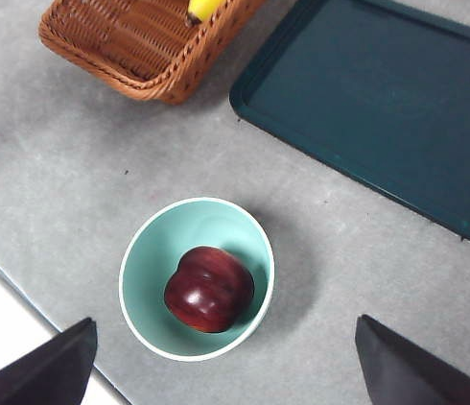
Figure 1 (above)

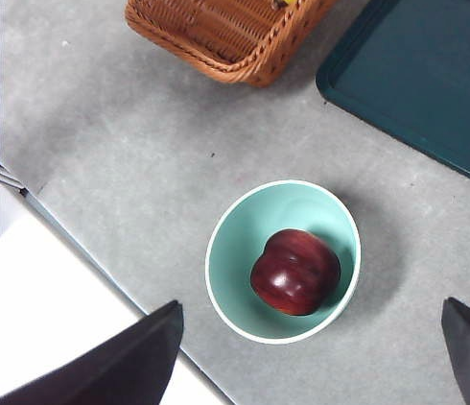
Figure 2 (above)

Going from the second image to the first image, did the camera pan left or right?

Right.

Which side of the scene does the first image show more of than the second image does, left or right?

Right.

